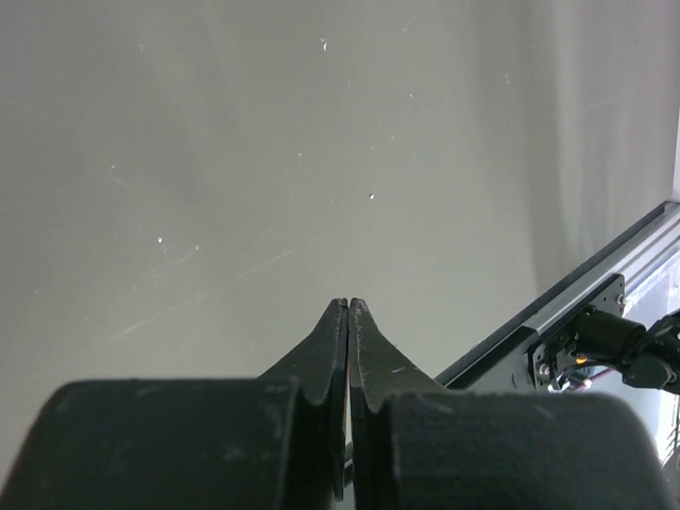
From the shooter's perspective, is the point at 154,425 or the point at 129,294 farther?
the point at 129,294

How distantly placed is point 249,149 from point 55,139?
96mm

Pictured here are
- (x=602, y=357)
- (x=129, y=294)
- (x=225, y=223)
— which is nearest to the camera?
(x=129, y=294)

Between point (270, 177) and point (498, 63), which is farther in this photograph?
point (498, 63)

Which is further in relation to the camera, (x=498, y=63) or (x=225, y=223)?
(x=498, y=63)

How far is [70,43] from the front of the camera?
190 mm

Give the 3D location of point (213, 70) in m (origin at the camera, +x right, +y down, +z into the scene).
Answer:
(-0.073, -0.102, 0.227)

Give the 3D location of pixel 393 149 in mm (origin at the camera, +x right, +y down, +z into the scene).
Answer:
(36, -79, 306)

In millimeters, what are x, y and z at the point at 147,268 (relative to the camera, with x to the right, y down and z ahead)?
(-112, 7, 232)

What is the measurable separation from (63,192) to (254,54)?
126mm

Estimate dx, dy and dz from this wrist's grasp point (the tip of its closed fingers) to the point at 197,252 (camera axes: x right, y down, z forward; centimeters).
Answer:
(-8.9, -2.1, 9.6)

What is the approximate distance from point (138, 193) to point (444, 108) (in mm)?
230

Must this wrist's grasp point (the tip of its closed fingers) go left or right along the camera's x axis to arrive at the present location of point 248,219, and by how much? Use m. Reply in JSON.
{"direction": "left", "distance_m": 0.061}

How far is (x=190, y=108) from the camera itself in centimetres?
22.5

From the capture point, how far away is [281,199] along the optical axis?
26.7 centimetres

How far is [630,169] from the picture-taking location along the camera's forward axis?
20.31 inches

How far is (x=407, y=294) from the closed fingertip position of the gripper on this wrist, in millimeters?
208

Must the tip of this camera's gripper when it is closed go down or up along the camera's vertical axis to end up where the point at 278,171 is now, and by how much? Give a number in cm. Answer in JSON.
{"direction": "up", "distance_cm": 7.2}

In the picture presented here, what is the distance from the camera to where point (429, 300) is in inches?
14.45

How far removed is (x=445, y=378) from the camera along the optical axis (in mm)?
409

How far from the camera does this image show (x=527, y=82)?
370 millimetres

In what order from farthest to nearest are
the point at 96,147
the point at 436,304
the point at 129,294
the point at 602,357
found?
the point at 602,357
the point at 436,304
the point at 129,294
the point at 96,147

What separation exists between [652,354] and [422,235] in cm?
29.1

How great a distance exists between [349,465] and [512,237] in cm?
37.0

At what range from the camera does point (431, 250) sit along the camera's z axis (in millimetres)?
354

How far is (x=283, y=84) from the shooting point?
250 mm

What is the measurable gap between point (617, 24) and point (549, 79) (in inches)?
4.91
